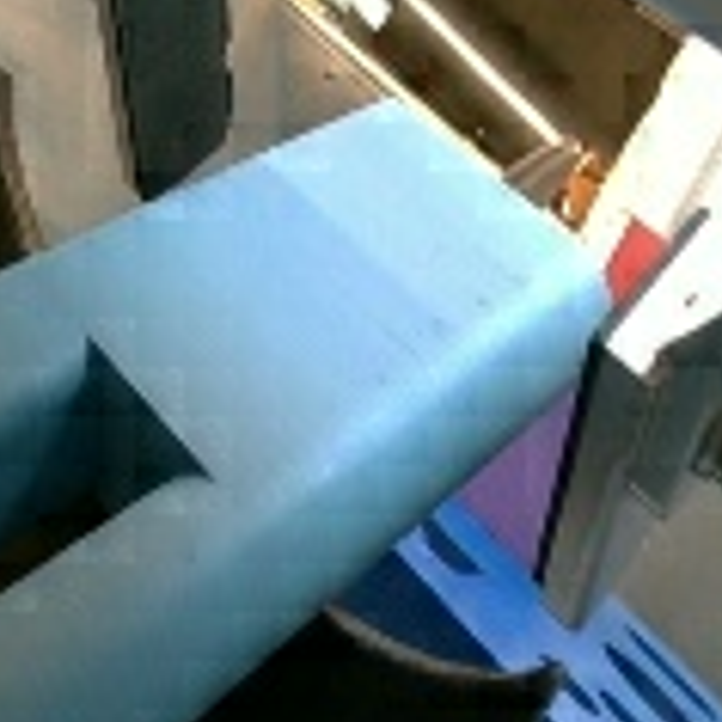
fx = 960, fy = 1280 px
(1) Tell me the distance between pixel (535, 266) and pixel (339, 131).
A: 0.009 metres
B: 0.019 metres
C: 0.038 metres
Solution: C: 0.038 metres
(2) Give me the range from the camera to pixel (639, 247).
A: 0.688 metres
B: 1.256 metres
C: 0.377 metres
Solution: C: 0.377 metres
(3) Judging from the image, how far is pixel (143, 260) from pixel (339, 694)?
A: 0.029 metres
B: 0.052 metres
Solution: B: 0.052 metres
